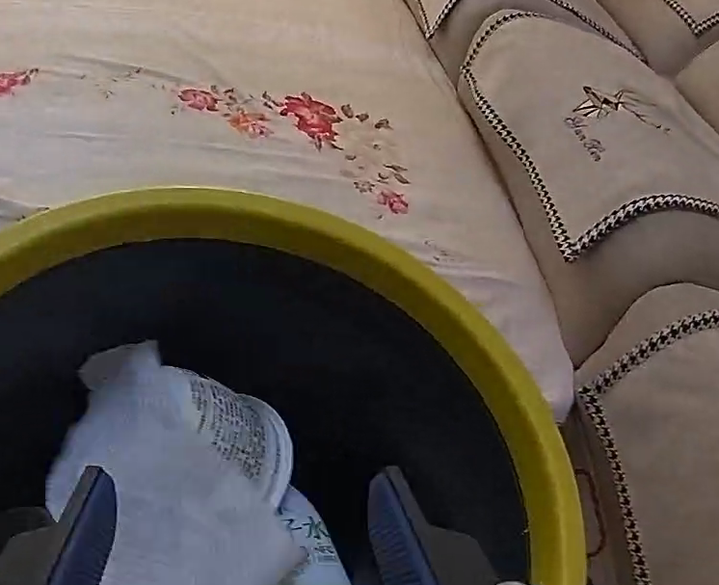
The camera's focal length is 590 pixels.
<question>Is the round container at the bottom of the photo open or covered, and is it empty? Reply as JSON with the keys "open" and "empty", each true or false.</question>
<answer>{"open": true, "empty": false}</answer>
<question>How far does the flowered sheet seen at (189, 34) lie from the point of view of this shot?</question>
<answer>1147 millimeters or so.</answer>
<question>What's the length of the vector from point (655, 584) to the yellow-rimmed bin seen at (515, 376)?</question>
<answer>They're about 591 millimeters apart.</answer>
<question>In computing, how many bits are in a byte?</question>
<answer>Eight bits</answer>
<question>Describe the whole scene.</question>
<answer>A dark bin with a yellow rim sits in the foreground, holding crumpled white material and some printed packaging, with two dark gripper fingers over it. Behind it is a pale cloth with red and pink flowers. To the right are beige padded seats with covers edged in a black and white pattern.</answer>
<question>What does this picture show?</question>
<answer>It shows a gripper over a yellow-rimmed bin with some white rubbish in it, beside a flowered cloth and beige upholstered seating.</answer>
